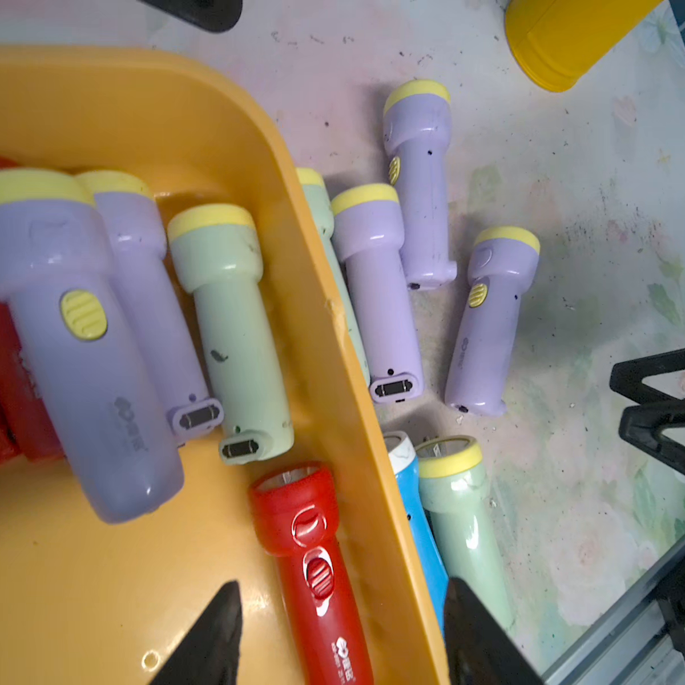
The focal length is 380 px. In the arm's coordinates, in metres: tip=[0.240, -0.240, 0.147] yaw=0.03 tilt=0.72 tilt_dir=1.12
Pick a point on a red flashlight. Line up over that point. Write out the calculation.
Red flashlight: pixel (311, 546)
Where the gripper would land: (267, 510)
Gap right in the image ≈ 0.022 m
Gap up in the image ≈ -0.017 m
Image right, in the arm's axes = (cos(yaw), sin(yaw)) = (cos(0.03), sin(0.03)) = (1.000, 0.030)
Image up, in the arm's axes = (-sin(yaw), cos(yaw)) = (-0.030, 1.000)
Move = gap right * image right + gap up * image up = 0.022 * (1.000, 0.030) + (-0.017) * (-0.030, 1.000) = (0.023, -0.016) m
Goal = tip + move = (0.240, -0.240) + (0.023, -0.016) = (0.263, -0.256) m
Length of the move = sqrt(0.023^2 + (-0.016)^2) = 0.028 m
Lined up before moving (within 0.02 m)? 0.028 >= 0.02, so no
